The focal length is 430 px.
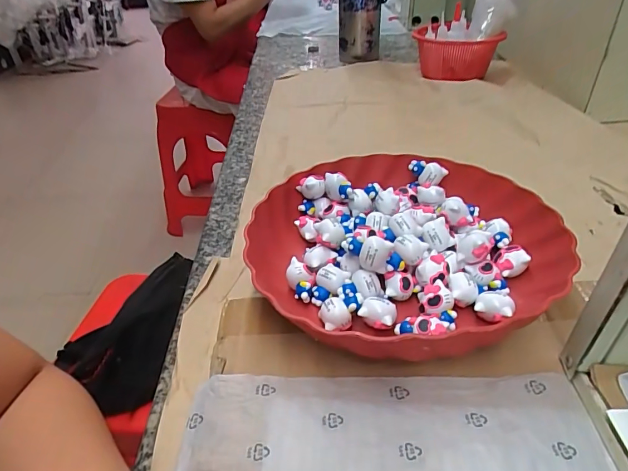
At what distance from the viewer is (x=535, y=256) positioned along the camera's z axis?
1.104 ft

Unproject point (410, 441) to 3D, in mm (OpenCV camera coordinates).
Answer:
(54, 115, 238)

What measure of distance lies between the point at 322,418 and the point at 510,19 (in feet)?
2.496

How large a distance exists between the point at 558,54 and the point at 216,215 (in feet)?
1.676

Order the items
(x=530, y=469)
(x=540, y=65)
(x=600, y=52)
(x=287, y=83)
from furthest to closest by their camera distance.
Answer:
(x=287, y=83) → (x=540, y=65) → (x=600, y=52) → (x=530, y=469)

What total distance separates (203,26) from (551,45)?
0.997 m

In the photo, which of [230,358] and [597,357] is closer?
[597,357]

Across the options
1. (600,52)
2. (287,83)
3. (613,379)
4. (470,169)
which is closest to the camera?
(613,379)

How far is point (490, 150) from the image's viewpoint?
1.948 ft

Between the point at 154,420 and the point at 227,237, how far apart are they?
19.0 cm

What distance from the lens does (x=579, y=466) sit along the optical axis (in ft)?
0.744

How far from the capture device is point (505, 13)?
28.36 inches

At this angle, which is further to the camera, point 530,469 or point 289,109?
point 289,109

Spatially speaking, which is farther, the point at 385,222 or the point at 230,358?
the point at 385,222

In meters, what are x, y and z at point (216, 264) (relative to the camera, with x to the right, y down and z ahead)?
(-0.089, 0.027, 0.387)

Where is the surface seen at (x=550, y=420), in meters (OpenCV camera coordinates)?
(0.137, 0.107, 0.247)

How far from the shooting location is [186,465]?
236mm

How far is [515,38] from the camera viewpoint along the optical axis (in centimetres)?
79.1

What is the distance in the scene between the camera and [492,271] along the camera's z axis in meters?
0.327

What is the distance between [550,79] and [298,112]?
371 mm

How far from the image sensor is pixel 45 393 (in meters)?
0.259

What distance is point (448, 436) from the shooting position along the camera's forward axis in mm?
241

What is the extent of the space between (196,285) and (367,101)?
1.442 ft
